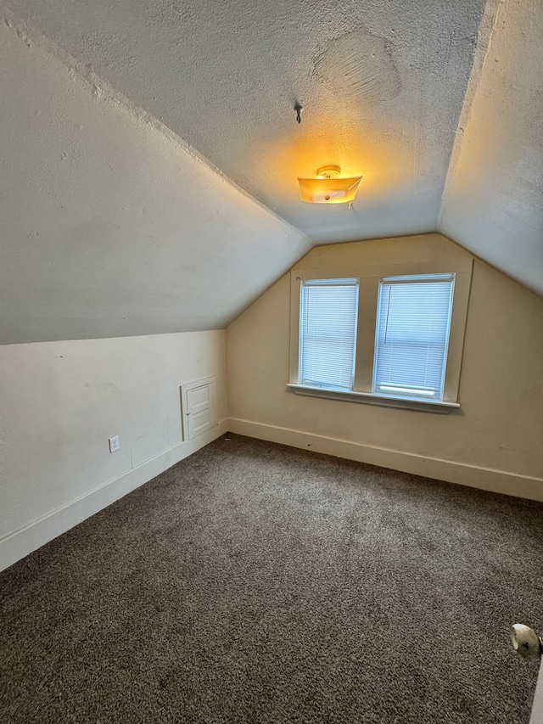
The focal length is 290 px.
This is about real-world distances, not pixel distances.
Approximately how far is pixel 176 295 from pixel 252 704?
2201 millimetres

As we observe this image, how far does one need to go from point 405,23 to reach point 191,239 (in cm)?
131

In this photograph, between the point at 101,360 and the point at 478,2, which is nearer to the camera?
the point at 478,2

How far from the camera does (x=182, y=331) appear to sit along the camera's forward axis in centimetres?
278

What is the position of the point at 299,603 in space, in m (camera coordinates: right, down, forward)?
(0.14, 1.22, 1.44)

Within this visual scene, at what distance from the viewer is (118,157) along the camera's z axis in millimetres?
1092

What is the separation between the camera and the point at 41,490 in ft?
5.89

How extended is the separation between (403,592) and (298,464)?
137 centimetres

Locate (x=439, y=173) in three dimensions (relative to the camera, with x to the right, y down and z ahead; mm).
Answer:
(826, -929, 1409)

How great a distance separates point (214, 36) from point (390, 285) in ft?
7.06

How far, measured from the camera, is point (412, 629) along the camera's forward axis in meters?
1.33

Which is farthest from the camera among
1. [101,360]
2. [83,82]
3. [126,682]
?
[101,360]

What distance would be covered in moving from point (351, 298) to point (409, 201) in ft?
3.33

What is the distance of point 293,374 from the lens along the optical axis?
3.06 meters

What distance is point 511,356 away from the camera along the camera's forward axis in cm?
220

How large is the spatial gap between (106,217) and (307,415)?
2.42 m

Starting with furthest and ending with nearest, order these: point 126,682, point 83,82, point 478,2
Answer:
1. point 126,682
2. point 83,82
3. point 478,2

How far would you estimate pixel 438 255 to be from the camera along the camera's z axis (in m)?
2.32

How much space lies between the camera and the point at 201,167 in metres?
1.33

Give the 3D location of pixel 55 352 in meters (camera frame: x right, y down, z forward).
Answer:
(-1.38, -0.06, 1.83)

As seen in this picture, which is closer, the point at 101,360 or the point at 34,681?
the point at 34,681

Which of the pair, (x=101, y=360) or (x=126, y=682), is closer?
(x=126, y=682)

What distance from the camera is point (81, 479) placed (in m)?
2.02
